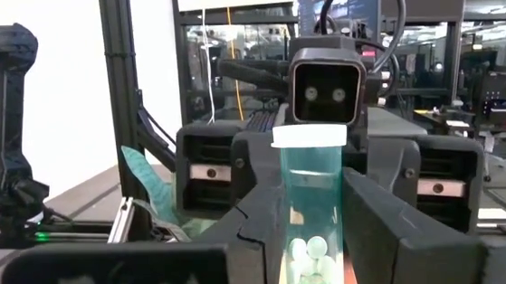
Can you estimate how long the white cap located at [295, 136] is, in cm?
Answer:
Approx. 2.4 centimetres.
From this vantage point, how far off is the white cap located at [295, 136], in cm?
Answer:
Approx. 9.8 centimetres.
